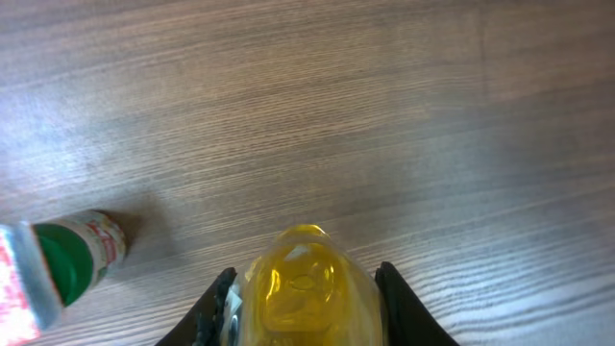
Prompt: What's the camera depth reading for the spot at (222, 284)? Use a full sentence.
Response: The camera sees the spot at (222, 284) at a depth of 7.9 centimeters.

Prompt: Camera distance of the spot at (371, 244)? Use a full sentence.
Response: The image puts the spot at (371, 244) at a depth of 32.8 centimeters.

Prompt: Guess how far the spot at (398, 52) is from the lens. Use a full sentence.
Response: The distance between the camera and the spot at (398, 52) comes out to 32.1 centimeters.

